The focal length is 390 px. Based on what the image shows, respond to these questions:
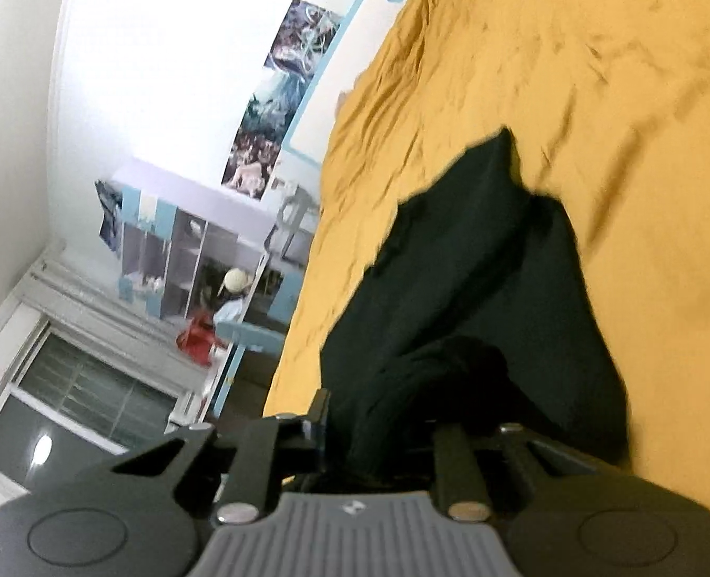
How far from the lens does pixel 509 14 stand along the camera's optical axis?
2.192 feet

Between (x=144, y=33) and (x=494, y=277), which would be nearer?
(x=494, y=277)

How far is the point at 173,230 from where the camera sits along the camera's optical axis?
2.442m

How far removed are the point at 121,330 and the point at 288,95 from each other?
230.9cm

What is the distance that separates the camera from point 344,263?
113.7cm

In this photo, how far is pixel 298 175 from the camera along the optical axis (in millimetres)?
2367

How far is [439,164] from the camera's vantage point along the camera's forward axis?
27.75 inches

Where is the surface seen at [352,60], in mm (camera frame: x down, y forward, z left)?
(-1159, 1775, 18)

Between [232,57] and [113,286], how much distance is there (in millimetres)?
2293

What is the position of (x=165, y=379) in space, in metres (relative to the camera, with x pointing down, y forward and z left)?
(0.720, 2.884, 1.539)

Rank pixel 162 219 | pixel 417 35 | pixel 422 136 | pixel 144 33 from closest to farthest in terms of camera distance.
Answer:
pixel 422 136 → pixel 417 35 → pixel 144 33 → pixel 162 219

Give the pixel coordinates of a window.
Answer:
(74,409)

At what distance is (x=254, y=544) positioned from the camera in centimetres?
5.0

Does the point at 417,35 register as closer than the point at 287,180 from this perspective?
Yes

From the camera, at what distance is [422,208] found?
0.597m

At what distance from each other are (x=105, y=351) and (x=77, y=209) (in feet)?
4.107

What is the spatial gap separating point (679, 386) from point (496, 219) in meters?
0.272

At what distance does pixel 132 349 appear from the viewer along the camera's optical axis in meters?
2.861
